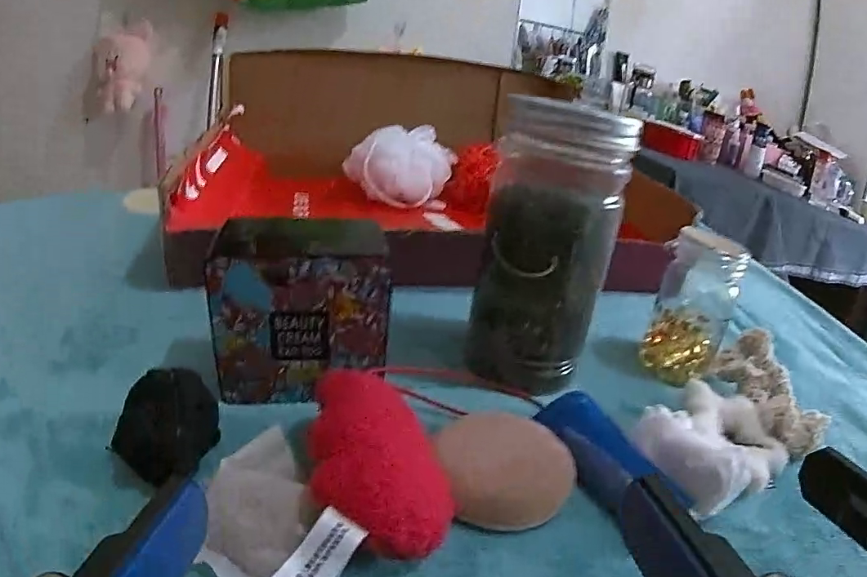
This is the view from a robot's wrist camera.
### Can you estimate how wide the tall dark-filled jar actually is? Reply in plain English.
Best guess: 2 in.

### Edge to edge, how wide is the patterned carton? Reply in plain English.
It measures about 3 in.

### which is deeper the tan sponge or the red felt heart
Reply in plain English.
The tan sponge is more distant.

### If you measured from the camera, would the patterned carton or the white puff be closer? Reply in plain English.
Going with the patterned carton.

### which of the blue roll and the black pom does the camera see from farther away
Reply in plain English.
It would be the blue roll.

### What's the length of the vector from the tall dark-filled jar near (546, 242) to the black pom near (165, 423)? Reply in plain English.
Best guess: 6 in.

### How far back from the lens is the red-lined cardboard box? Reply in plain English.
14 in from the camera.

